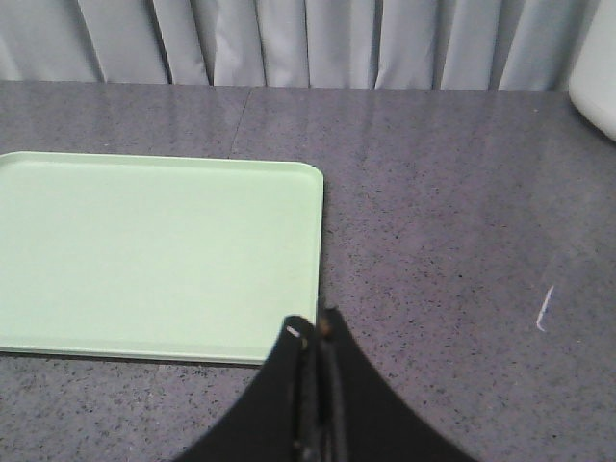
sideways offset the tray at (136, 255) vs gripper
Options: 15.7 centimeters to the right | 15.7 centimeters to the left
Answer: 15.7 centimeters to the left
How far does the arm still need to advance before the fingertips are even with the tray?
Options: 15.3 centimeters | 8.0 centimeters | 55.1 centimeters | 29.0 centimeters
Answer: 29.0 centimeters
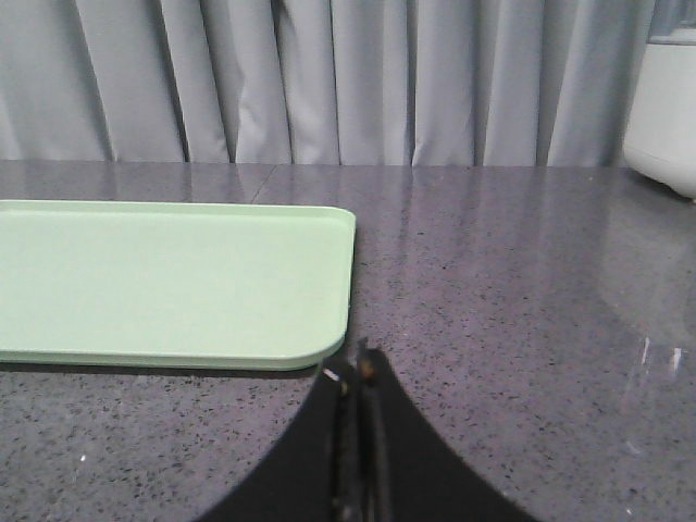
sideways offset the tray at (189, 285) vs gripper
Options: 11.7 centimeters to the right | 11.7 centimeters to the left
Answer: 11.7 centimeters to the left
How far does the arm still need to advance before the fingertips are even with the tray?
Options: 25.4 centimeters | 41.3 centimeters | 15.7 centimeters
Answer: 25.4 centimeters
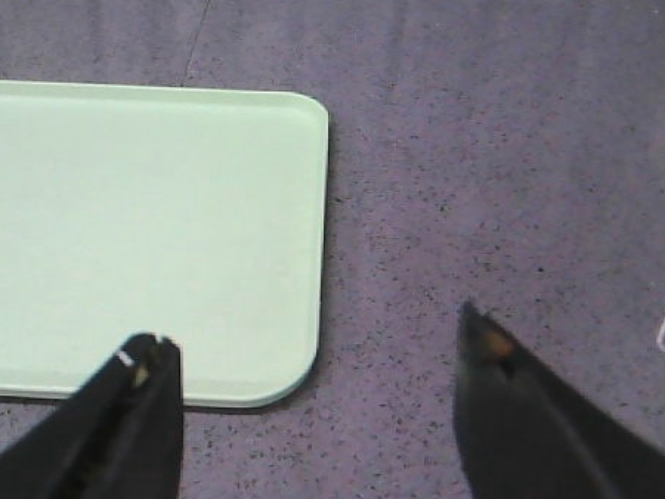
sideways offset the tray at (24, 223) vs gripper
Options: 16.8 centimeters to the left | 16.8 centimeters to the right
Answer: 16.8 centimeters to the left
How far does the arm still need to advance before the fingertips are even with the tray?
Options: 102.1 centimeters | 55.1 centimeters | 29.7 centimeters | 189.2 centimeters
Answer: 29.7 centimeters
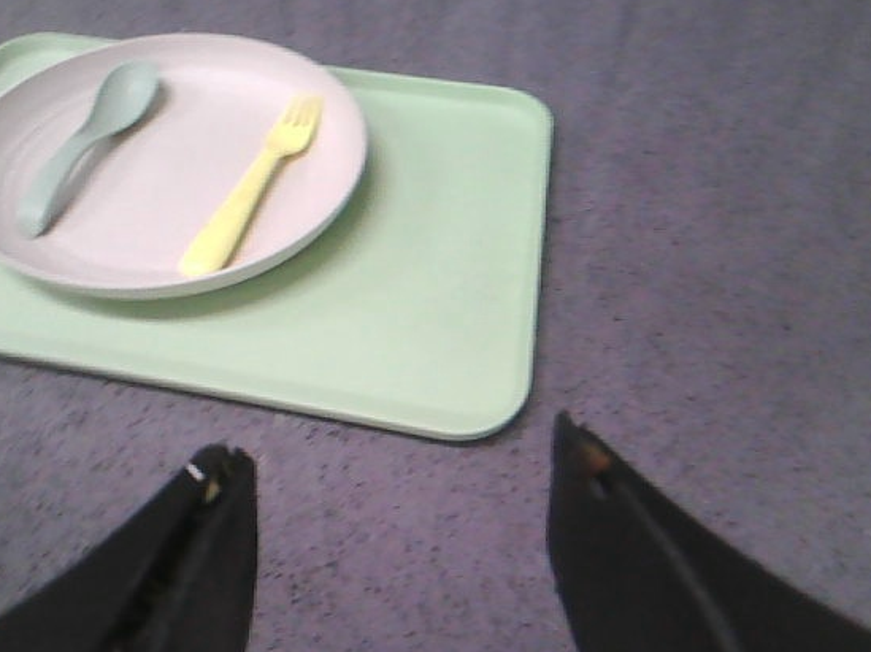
sideways offset the plate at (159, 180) vs gripper
Options: 13.6 centimeters to the left | 13.6 centimeters to the right
Answer: 13.6 centimeters to the left
How far does the arm still need to advance before the fingertips are even with the plate?
Options: 35.1 centimeters | 64.4 centimeters
Answer: 35.1 centimeters
